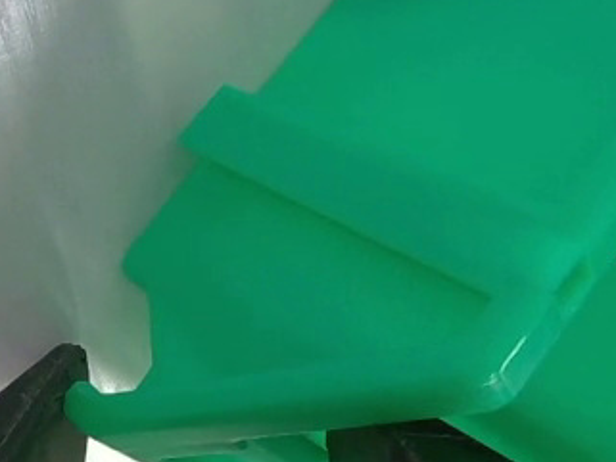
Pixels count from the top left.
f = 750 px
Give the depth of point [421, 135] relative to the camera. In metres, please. About 0.127 m
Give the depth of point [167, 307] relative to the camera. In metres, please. About 0.133 m
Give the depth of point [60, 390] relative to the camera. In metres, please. About 0.115 m
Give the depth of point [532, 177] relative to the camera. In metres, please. About 0.114 m
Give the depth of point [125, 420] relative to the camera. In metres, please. About 0.112 m
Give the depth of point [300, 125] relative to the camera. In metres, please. About 0.135 m
